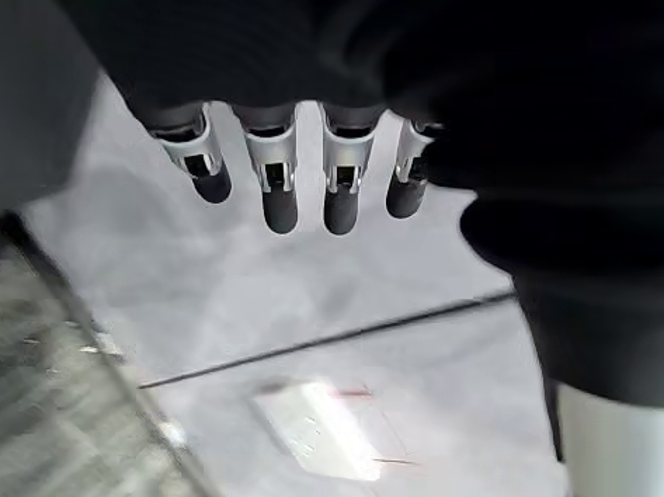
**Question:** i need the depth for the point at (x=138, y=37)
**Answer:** 72 mm.

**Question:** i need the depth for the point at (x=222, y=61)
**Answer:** 74 mm.

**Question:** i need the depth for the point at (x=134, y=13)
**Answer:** 68 mm.

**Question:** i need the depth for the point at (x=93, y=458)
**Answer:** 566 mm.

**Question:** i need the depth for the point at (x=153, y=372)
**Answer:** 607 mm.

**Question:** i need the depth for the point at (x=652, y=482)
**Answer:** 69 mm.

